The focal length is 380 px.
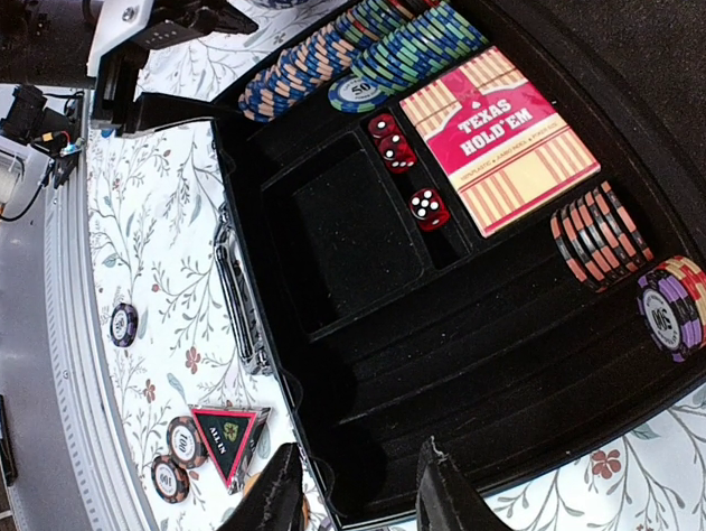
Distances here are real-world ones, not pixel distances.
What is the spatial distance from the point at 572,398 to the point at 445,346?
65 mm

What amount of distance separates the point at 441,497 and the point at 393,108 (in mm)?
189

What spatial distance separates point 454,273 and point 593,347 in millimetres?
74

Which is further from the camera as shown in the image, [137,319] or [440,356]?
[137,319]

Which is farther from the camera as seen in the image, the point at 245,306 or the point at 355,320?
the point at 245,306

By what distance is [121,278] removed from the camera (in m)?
0.32

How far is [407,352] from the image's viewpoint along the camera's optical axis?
0.603 feet

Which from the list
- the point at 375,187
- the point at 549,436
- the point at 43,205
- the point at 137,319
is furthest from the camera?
the point at 43,205

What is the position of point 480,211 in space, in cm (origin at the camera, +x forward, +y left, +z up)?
(16.3, -5.7, 2.4)

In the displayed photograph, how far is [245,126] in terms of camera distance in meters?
0.25

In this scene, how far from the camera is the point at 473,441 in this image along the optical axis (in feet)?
0.52

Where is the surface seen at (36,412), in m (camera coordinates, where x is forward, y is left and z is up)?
(0.374, 0.438, -0.204)

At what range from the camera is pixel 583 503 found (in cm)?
13.4

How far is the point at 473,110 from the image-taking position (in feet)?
0.57

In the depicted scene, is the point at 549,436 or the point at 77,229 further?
the point at 77,229

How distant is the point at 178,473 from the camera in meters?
0.23

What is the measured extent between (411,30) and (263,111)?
10.7cm

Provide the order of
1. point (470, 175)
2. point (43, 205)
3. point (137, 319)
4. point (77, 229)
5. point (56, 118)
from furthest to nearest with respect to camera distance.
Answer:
point (43, 205), point (56, 118), point (77, 229), point (137, 319), point (470, 175)

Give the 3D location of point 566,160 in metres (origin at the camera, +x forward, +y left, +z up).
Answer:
(0.150, -0.097, 0.047)

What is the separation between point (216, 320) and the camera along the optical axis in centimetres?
25.1

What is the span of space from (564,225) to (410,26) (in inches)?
5.47

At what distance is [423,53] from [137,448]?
1.191 ft

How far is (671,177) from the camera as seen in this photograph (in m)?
0.12
